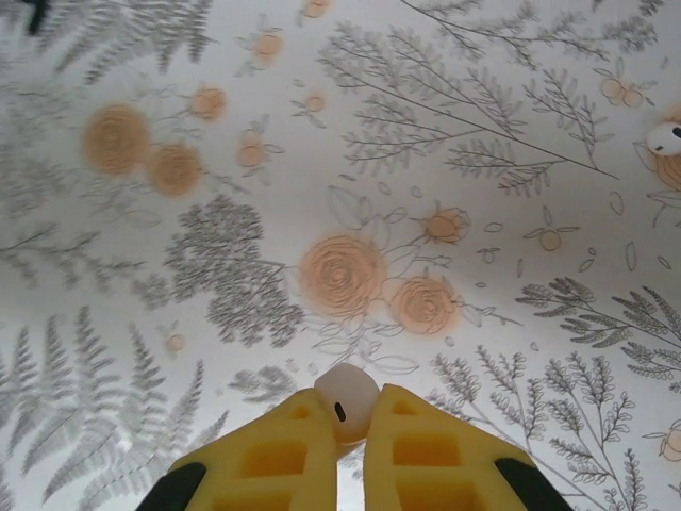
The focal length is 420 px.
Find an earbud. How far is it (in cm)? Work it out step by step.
Location: (663, 141)
Edges: (663, 122), (663, 155)
Size in the image = 155 - 122 = 33 px
Real size ≈ 1.4 cm
Depth = focal length · real size / size in the image = 420 · 1.4 / 33 = 17.8 cm
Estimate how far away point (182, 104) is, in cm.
22.3
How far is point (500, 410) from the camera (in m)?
0.186
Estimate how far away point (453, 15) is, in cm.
20.7
